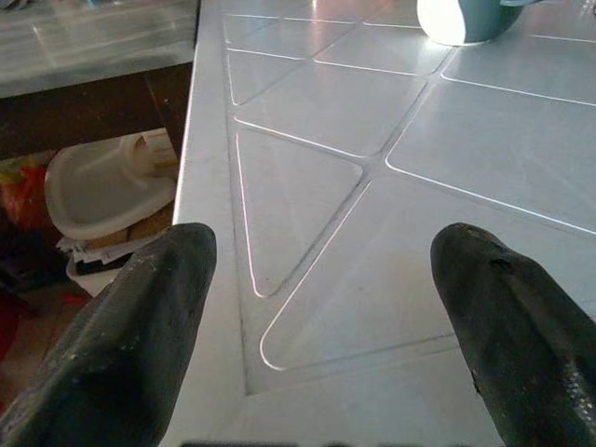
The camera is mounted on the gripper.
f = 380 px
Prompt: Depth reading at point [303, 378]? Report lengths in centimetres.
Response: Somewhere near 10.1 cm.

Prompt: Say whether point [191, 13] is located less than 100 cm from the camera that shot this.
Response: yes

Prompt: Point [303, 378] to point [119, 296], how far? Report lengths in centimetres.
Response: approx 5.7 cm

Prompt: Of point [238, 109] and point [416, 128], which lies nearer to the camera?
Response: Closer: point [416, 128]

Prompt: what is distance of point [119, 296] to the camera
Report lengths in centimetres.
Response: Around 6.5 cm.

